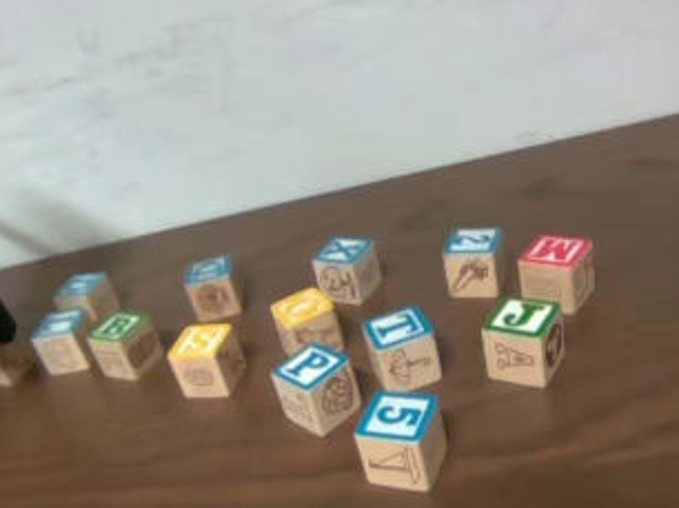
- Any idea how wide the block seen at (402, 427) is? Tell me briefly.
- Probably around 3.9 cm.
